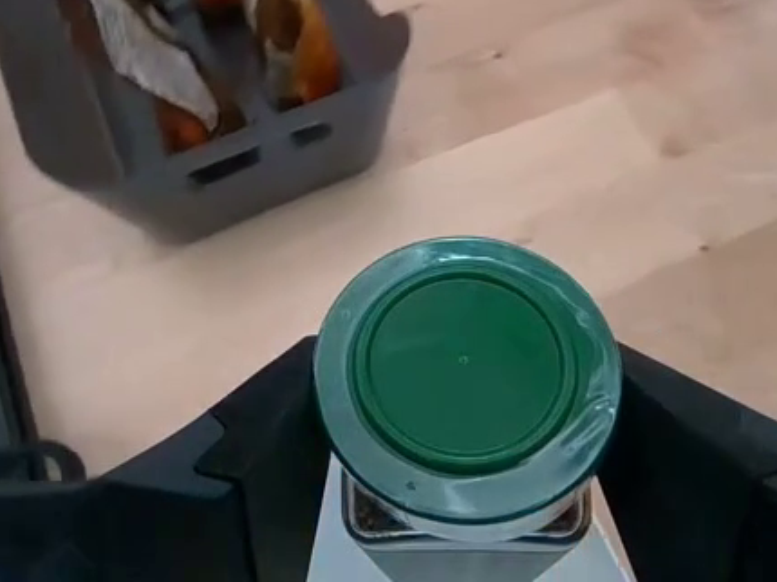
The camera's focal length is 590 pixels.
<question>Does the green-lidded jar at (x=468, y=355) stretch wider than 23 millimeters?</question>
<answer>Yes</answer>
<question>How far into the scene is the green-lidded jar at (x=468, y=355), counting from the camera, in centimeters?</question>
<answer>8.4 centimeters</answer>
